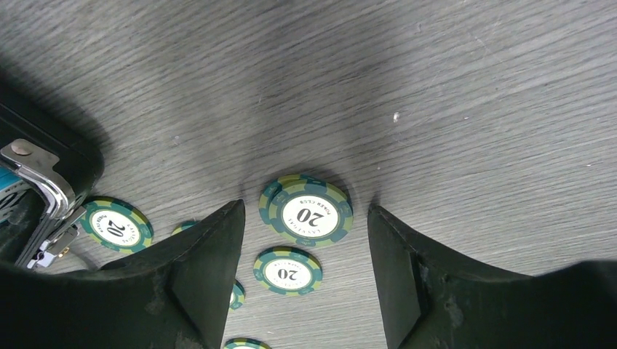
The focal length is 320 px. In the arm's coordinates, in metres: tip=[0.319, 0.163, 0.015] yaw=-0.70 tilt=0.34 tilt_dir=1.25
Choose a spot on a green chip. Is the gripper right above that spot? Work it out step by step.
Green chip: at (309, 209)
Going straight down, the gripper lands at: (303, 211)
Gap right in the picture ≈ 0.002 m
Gap up in the picture ≈ 0.002 m
Picture right, in the arm's axes = (cos(yaw), sin(yaw)) = (cos(-0.70), sin(-0.70)) = (0.765, -0.644)
Picture up, in the arm's axes = (-sin(yaw), cos(yaw)) = (0.644, 0.765)
Move = gap right × picture right + gap up × picture up = 0.002 × (0.765, -0.644) + 0.002 × (0.644, 0.765) = (0.003, 0.000) m
Goal = tip + move = (0.319, 0.163) + (0.003, 0.000) = (0.322, 0.163) m
Distance to move = √(0.003² + 0.000²) = 0.003 m
Lined up (within 0.02 m)? 0.003 < 0.02, so yes
